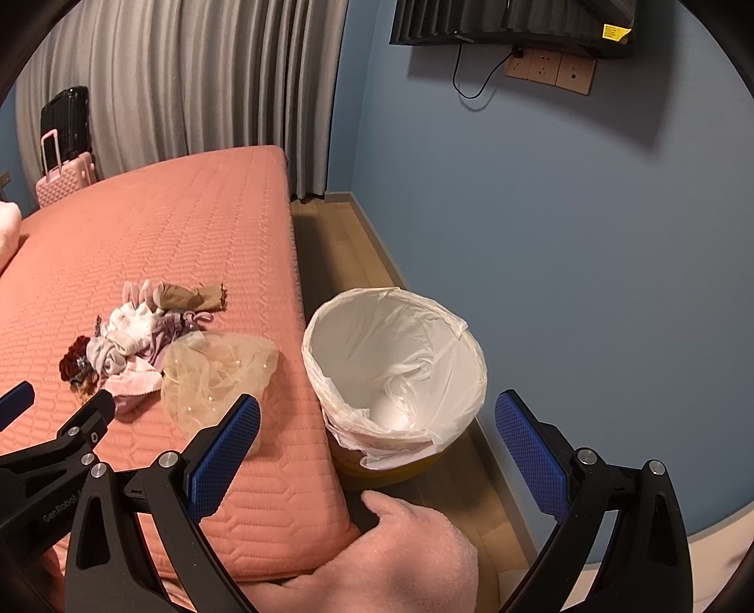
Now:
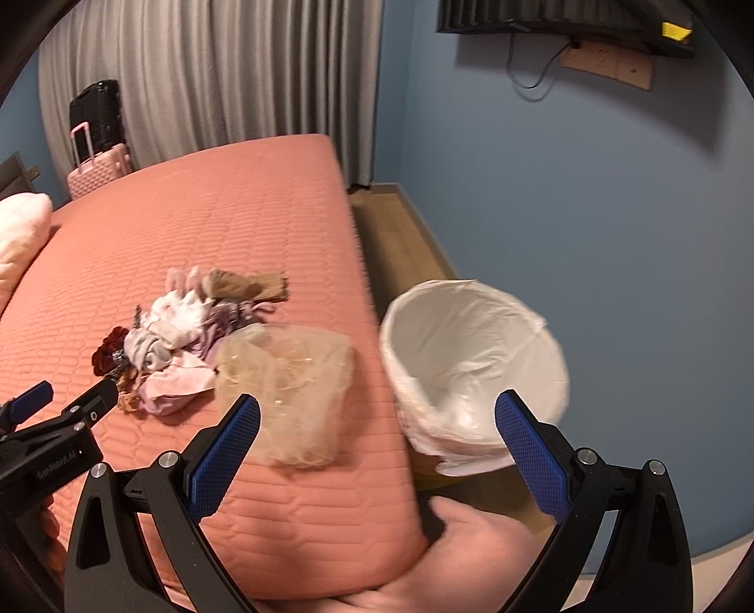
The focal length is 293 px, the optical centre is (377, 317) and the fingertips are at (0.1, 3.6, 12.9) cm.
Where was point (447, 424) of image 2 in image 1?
[358, 419]
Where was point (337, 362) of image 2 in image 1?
[260, 364]
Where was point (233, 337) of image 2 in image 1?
[176, 344]
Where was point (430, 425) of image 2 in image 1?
[342, 420]
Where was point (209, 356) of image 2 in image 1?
[157, 360]
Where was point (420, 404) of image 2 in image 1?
[333, 401]
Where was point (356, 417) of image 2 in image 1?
[280, 413]
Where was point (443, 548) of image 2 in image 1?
[368, 536]
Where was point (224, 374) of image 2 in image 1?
[168, 376]
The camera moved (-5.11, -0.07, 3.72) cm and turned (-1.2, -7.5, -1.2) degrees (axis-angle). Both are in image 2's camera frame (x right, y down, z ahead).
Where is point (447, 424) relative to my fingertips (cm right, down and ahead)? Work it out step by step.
In image 1: (358, 419)
Lens distortion: too large to triangulate
Depth by eye ≈ 26.6 cm
Right of the camera ≈ 6.8 cm
Down from the camera ≈ 10.4 cm
From the fingertips = (right, down, depth) - fingertips = (6.8, 10.4, 26.6) - (0.1, 3.6, 12.9) = (6.7, 6.8, 13.7) cm
Is that point where the fingertips would close? no
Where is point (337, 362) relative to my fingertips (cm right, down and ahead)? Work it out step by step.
In image 1: (260, 364)
Lens distortion: too large to triangulate
Depth by eye ≈ 28.6 cm
Right of the camera = (x - centre x) * depth / focal length = (337 - 377) * 28.6 / 293 = -3.9 cm
Down from the camera = (y - centre y) * depth / focal length = (362 - 317) * 28.6 / 293 = 4.4 cm
From the fingertips = (right, down, depth) - fingertips = (-3.9, 4.4, 28.6) - (0.1, 3.6, 12.9) = (-4.0, 0.8, 15.7) cm
Is that point where the fingertips would close? no
